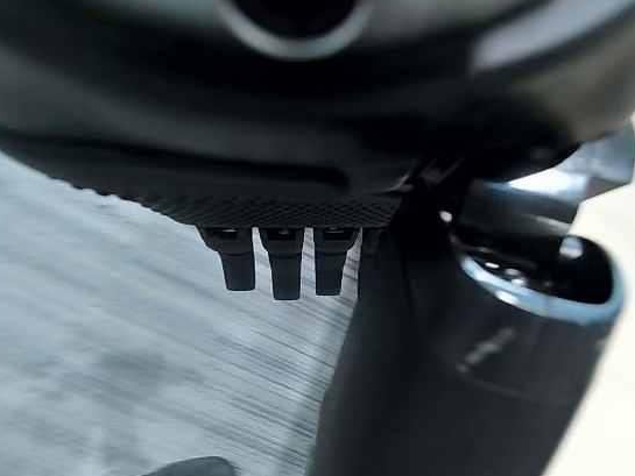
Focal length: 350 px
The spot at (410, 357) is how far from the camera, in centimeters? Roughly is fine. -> 7 cm
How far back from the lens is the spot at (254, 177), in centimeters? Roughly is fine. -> 7 cm
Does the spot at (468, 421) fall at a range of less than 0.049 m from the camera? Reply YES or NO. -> NO
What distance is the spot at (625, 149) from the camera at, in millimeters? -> 65 mm
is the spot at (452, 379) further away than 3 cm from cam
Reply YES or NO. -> YES
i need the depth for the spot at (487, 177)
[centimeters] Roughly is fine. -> 6 cm
